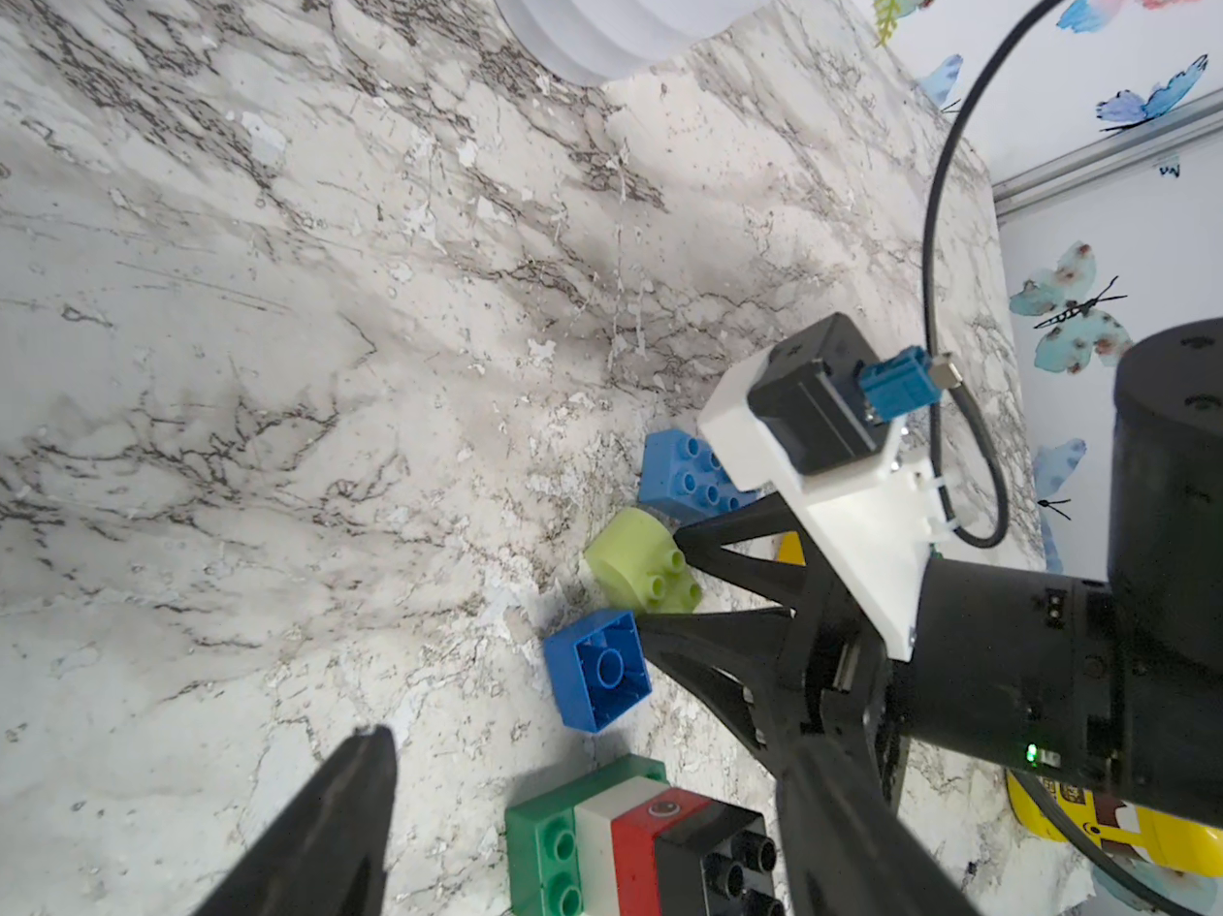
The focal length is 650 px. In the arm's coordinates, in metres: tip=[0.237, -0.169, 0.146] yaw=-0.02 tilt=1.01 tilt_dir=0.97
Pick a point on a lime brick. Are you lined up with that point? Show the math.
Lime brick: at (625, 554)
Going straight down, the gripper lands at: (275, 692)
Error right in the picture: about 0.126 m
Error up in the picture: about 0.043 m
Picture right, in the arm's axes = (cos(yaw), sin(yaw)) = (cos(-0.02), sin(-0.02)) = (1.000, -0.020)
Picture up, in the arm's axes = (-sin(yaw), cos(yaw)) = (0.020, 1.000)
Move = error right * picture right + error up * picture up = 0.126 * (1.000, -0.020) + 0.043 * (0.020, 1.000) = (0.127, 0.040) m
Target = tip + move = (0.237, -0.169) + (0.127, 0.040) = (0.364, -0.129) m
Distance to move = sqrt(0.127^2 + 0.040^2) = 0.133 m
Lined up (within 0.02 m)? 0.133 >= 0.02, so no
